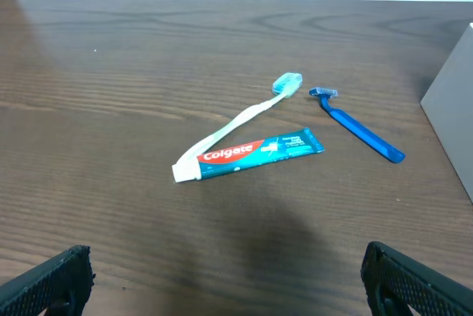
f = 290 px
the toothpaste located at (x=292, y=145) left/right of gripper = right
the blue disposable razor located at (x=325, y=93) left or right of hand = right
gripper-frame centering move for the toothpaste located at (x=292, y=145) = 69 millimetres right and 38 millimetres down
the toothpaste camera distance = 275 millimetres
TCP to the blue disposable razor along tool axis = 253 millimetres
